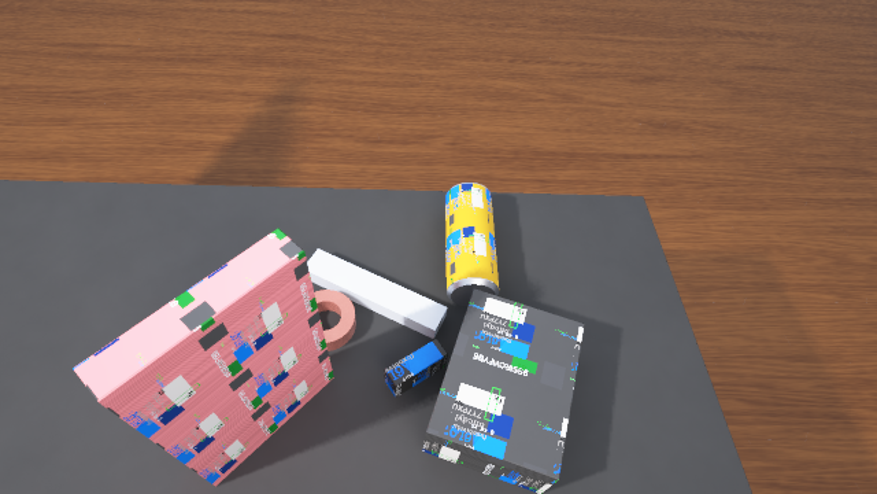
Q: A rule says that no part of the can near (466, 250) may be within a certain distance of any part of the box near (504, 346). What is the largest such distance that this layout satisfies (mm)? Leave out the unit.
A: 10
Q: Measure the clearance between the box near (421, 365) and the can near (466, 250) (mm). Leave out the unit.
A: 51
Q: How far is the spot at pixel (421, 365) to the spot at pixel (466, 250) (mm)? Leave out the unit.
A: 124
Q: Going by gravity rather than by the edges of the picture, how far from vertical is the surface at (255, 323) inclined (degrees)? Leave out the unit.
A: 0
